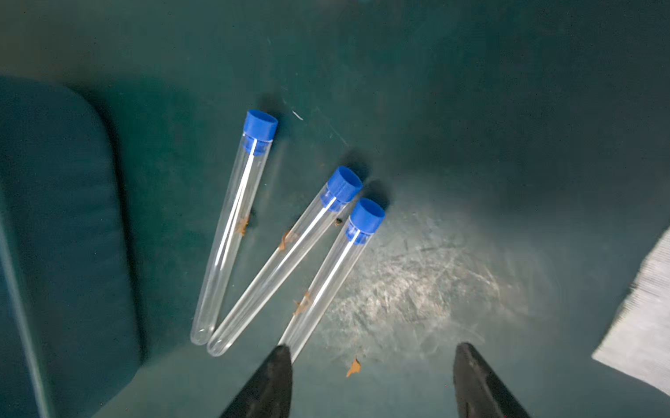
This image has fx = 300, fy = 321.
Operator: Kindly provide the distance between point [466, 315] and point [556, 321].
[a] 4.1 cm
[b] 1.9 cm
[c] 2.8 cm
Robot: a
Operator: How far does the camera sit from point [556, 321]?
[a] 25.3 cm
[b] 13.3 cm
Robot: b
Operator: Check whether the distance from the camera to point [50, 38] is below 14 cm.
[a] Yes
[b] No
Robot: b
